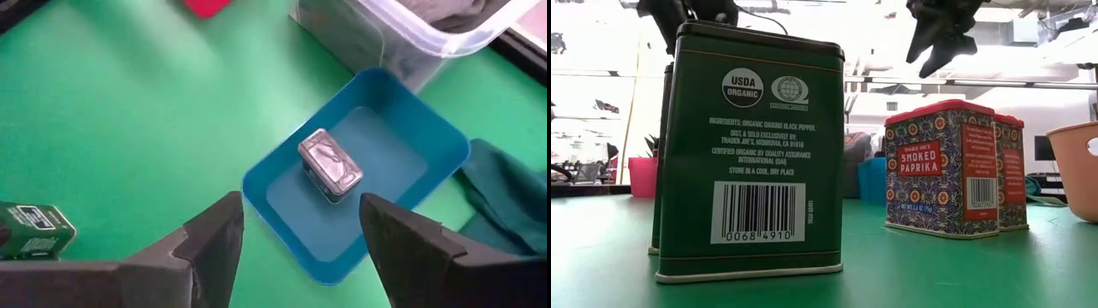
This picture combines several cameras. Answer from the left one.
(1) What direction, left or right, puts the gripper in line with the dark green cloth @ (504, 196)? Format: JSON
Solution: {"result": "right"}
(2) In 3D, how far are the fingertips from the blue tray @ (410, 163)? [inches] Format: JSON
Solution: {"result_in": 9.6}
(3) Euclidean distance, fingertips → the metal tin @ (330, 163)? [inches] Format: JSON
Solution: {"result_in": 5.3}
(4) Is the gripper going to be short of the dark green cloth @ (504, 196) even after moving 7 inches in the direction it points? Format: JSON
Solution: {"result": false}
